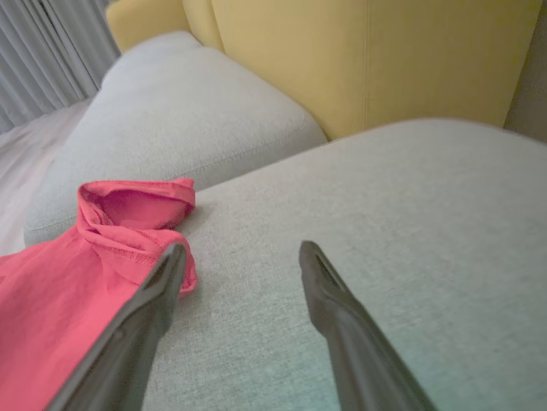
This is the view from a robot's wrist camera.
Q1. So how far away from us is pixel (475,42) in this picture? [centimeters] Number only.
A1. 42.4

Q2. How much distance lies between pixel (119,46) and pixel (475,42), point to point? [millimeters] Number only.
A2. 2572

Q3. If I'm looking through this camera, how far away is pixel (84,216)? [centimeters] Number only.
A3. 20.1

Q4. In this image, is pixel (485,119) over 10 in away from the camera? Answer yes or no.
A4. Yes

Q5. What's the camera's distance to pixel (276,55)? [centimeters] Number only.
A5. 65.3

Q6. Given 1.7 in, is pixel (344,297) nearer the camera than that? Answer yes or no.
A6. No

